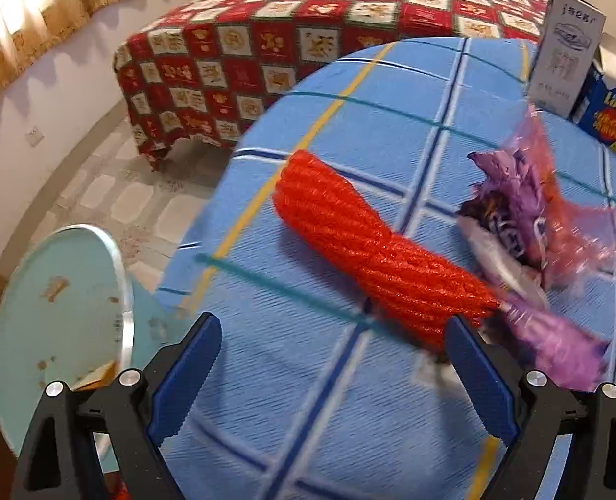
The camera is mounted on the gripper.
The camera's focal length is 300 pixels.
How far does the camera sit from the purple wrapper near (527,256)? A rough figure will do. ~114 mm
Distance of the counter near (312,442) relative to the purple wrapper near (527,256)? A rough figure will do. ~126 mm
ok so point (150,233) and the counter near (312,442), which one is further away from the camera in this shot point (150,233)
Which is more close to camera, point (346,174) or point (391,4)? point (346,174)
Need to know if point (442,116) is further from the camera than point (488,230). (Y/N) Y
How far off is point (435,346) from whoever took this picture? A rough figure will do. ~116 mm
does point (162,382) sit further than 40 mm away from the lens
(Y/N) Y
